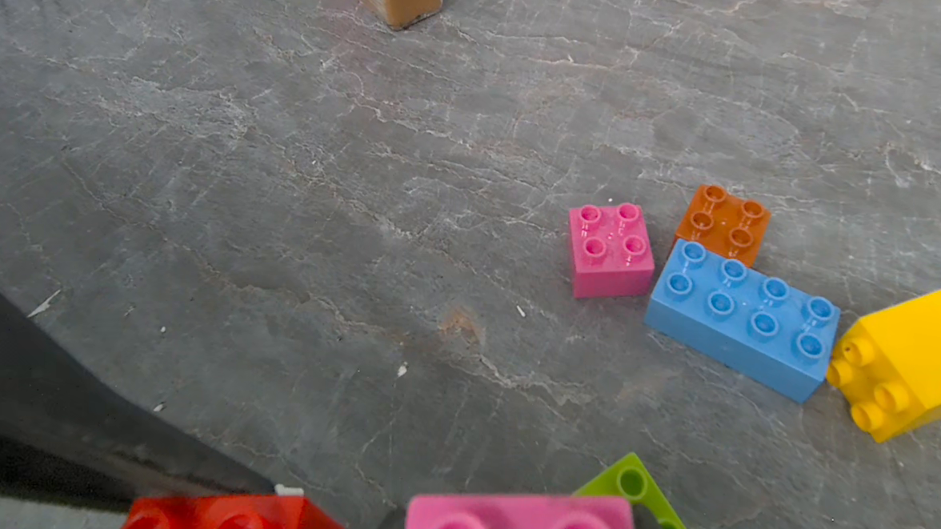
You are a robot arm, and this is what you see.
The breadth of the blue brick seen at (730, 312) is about 1.4 in.
